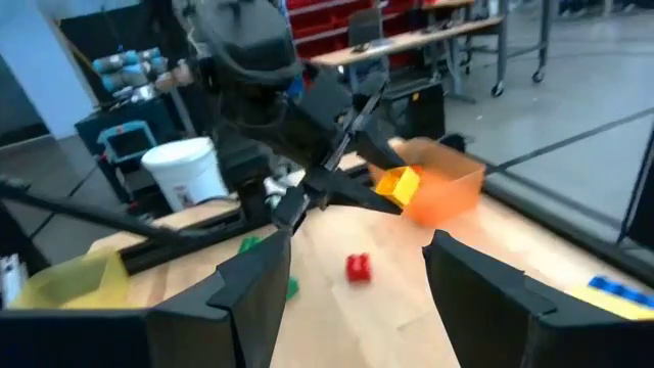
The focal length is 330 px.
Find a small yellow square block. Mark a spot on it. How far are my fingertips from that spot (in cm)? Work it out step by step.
Where the fingertips would meet: at (360, 242), depth: about 10.9 cm
Small yellow square block: at (399, 184), depth: about 29.8 cm
Ahead = object depth - fingertip depth = 29.8 - 10.9 = 18.9 cm
Right of the fingertips: about 5.3 cm
Down from the fingertips: about -2.0 cm
Distance = sqrt(ahead^2 + right^2 + down^2) = sqrt(18.9^2 + 5.3^2 + (-2.0)^2) = 19.7 cm
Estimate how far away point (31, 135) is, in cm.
437.8
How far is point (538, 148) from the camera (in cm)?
236.4
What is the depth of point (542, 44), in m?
3.733
